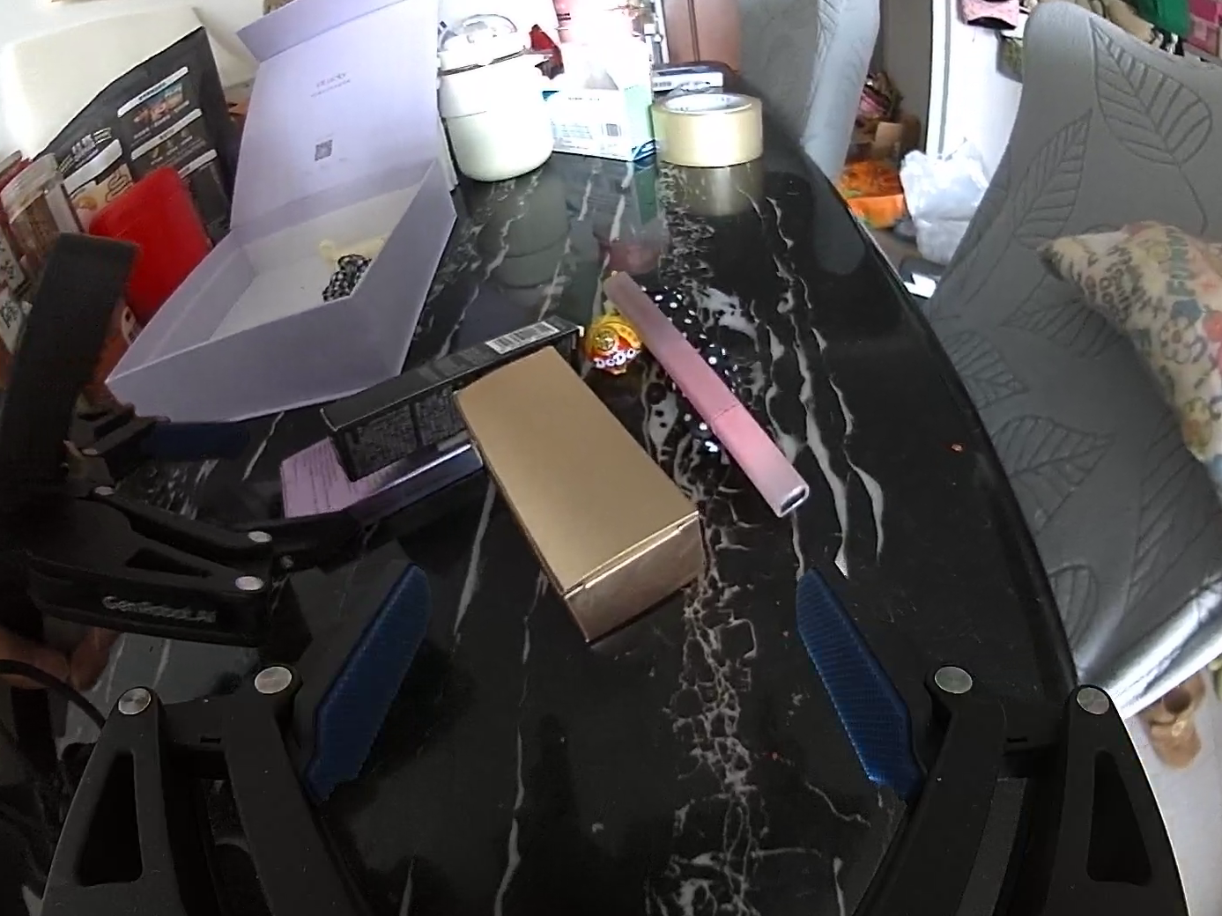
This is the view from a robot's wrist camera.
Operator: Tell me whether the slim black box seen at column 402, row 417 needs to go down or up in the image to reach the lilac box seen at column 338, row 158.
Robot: up
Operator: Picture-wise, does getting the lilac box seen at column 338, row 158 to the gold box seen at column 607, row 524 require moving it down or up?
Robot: down
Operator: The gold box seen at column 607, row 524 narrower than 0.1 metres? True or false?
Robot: true
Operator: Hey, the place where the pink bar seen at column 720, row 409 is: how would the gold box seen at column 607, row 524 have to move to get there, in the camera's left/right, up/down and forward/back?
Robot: 0.040 metres to the right, then 0.033 metres up, then 0.043 metres forward
